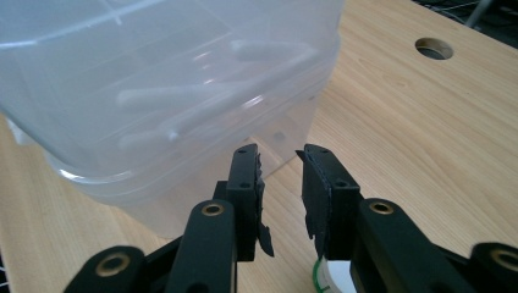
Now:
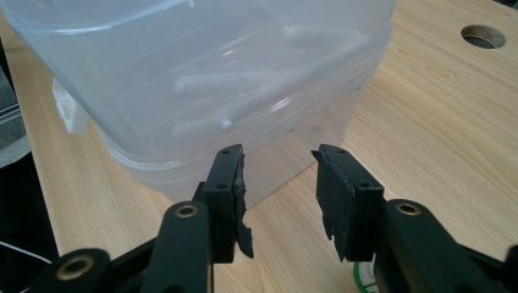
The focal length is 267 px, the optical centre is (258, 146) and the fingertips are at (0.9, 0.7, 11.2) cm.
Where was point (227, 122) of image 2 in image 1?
[173, 134]
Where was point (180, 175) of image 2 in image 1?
[130, 186]
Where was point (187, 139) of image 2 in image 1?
[135, 151]
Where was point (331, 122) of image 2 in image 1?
[290, 130]
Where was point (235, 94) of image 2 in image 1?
[181, 107]
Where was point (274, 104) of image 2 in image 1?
[224, 115]
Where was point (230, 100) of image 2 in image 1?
[176, 113]
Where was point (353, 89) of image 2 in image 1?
[306, 99]
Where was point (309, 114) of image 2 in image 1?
[264, 123]
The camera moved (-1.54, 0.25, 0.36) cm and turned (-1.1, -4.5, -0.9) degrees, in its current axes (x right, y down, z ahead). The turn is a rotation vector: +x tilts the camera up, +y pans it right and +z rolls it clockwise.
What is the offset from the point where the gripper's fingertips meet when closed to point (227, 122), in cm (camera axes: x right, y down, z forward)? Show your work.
In image 1: (173, 134)
Lens distortion: small
Without the rotation = (173, 134) rotated by (1.1, 4.5, 0.9) degrees = (196, 128)
Disparity in x = 196 - 227 = -31 px
Pixels from centre = 196 - 258 = -62 px
Depth = (focal length * move right - pixels from centre * move ahead) / disparity = (267 * (-1.54) - (-62) * 0.36) / (-31) = (-411.18 - (-22.32)) / (-31) = -388.86 / (-31) = 12.5 cm
Right of the camera = (x - centre x) * depth / focal length = (227 - 258) * 12.5 / 267 = -1.5 cm
Down from the camera = (y - centre y) * depth / focal length = (122 - 146) * 12.5 / 267 = -1.1 cm
From the fingertips = (right, down, depth) - fingertips = (-1.5, -1.1, 12.5) - (0.9, 0.7, 11.2) = (-2.4, -1.8, 1.3) cm
Would the fingertips close on that exact spot? no
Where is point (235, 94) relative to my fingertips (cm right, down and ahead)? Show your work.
In image 1: (181, 107)
Lens distortion: small
Without the rotation = (181, 107) rotated by (1.1, 4.5, 0.9) degrees = (204, 102)
Disparity in x = 204 - 235 = -31 px
Pixels from centre = 204 - 258 = -54 px
Depth = (focal length * move right - pixels from centre * move ahead) / disparity = (267 * (-1.54) - (-54) * 0.36) / (-31) = (-411.18 - (-19.44)) / (-31) = -391.74 / (-31) = 12.6 cm
Right of the camera = (x - centre x) * depth / focal length = (235 - 258) * 12.6 / 267 = -1.1 cm
Down from the camera = (y - centre y) * depth / focal length = (94 - 146) * 12.6 / 267 = -2.5 cm
From the fingertips = (right, down, depth) - fingertips = (-1.1, -2.5, 12.6) - (0.9, 0.7, 11.2) = (-2.0, -3.2, 1.4) cm
Would the fingertips close on that exact spot? no
